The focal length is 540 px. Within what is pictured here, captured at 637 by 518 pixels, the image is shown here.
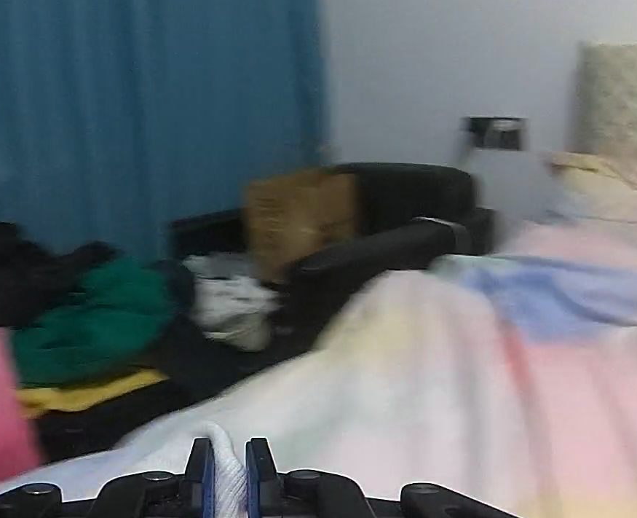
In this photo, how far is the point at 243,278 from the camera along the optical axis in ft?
4.196

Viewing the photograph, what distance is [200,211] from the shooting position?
5.037 ft

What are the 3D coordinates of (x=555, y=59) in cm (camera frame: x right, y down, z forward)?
(60.8, -50.8, 121.7)

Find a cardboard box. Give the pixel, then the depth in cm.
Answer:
(303, 210), 135.9 cm

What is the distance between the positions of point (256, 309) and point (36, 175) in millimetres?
671

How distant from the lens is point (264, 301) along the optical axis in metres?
1.186

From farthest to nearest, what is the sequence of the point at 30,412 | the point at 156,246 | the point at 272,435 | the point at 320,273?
the point at 156,246, the point at 320,273, the point at 30,412, the point at 272,435

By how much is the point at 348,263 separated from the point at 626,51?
0.790 meters

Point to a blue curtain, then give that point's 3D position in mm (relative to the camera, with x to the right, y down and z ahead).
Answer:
(52, 32), at (-660, -609, 1203)

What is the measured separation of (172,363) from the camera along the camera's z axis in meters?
0.873

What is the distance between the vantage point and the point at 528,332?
1.757 feet

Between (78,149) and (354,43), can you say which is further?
(354,43)

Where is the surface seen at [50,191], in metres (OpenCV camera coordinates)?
(-0.675, -0.185, 1.266)

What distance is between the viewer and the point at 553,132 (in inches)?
49.97

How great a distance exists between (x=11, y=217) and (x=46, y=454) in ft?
2.438

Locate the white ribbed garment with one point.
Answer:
(224, 502)

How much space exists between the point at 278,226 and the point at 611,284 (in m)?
0.884

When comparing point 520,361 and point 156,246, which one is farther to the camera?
point 156,246

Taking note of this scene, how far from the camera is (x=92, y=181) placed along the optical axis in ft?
4.355

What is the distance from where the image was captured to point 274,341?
1026mm
